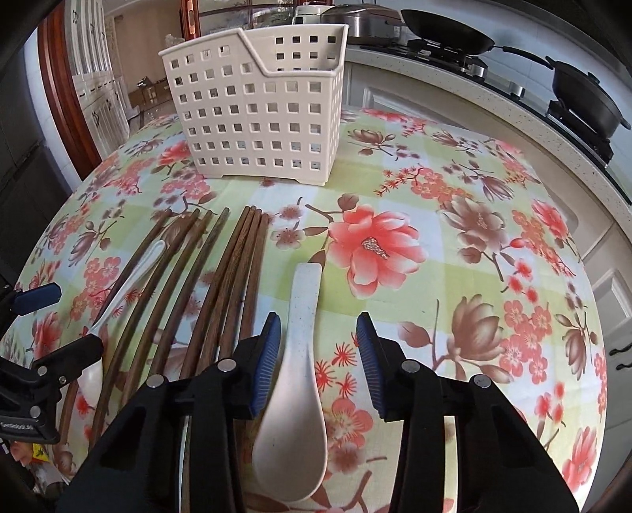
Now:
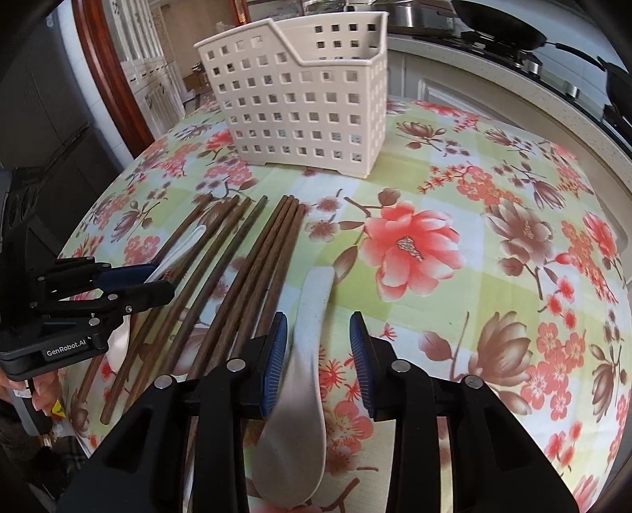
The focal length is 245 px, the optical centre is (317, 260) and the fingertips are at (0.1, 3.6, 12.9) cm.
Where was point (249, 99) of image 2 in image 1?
[209, 110]
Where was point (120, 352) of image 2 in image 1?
[94, 384]
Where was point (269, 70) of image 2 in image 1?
[233, 81]
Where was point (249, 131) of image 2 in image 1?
[208, 144]
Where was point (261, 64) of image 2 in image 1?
[226, 74]
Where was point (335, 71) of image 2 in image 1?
[299, 82]
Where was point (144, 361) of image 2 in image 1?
[123, 390]
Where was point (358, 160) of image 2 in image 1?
[316, 168]
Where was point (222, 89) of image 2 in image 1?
[183, 100]
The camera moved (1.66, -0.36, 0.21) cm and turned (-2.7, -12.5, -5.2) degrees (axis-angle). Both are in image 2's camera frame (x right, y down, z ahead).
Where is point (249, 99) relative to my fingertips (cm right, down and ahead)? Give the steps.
Same point in image 1: (209, 110)
Lens distortion: too large to triangulate
Estimated depth ≈ 17.2 cm
Right of the camera ≈ -6.0 cm
Down from the camera ≈ -14.1 cm
Offset = (right, down, depth) - fingertips = (-6.0, -14.1, 17.2) - (0.1, 3.6, 12.9) = (-6.1, -17.7, 4.3) cm
Between the fingers? no
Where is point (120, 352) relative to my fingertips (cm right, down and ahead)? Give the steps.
Same point in image 1: (94, 384)
Lens distortion: too large to triangulate
Estimated depth ≈ 13.3 cm
Right of the camera ≈ -15.4 cm
Down from the camera ≈ 7.1 cm
Offset = (right, down, depth) - fingertips = (-15.4, 7.1, 13.3) - (0.1, 3.6, 12.9) = (-15.5, 3.5, 0.4) cm
Between the fingers? no
